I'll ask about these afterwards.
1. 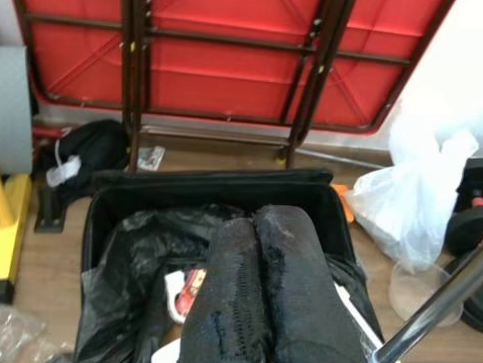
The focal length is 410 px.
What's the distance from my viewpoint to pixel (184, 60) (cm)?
86.5
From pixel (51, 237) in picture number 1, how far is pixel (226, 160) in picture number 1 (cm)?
47.6
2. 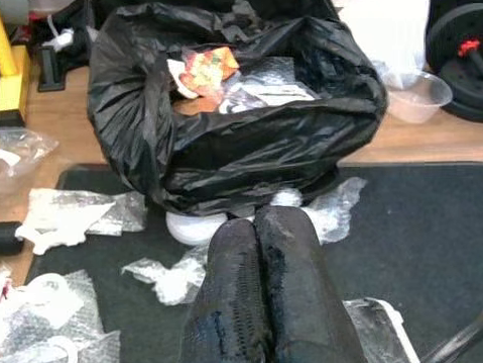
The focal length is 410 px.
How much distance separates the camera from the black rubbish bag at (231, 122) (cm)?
62.8
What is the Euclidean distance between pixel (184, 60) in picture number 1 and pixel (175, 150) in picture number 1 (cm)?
31.5
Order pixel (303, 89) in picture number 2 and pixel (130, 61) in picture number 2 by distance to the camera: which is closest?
pixel (130, 61) in picture number 2
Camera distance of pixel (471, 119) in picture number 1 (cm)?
114.5
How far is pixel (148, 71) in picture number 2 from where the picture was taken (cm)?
72.4
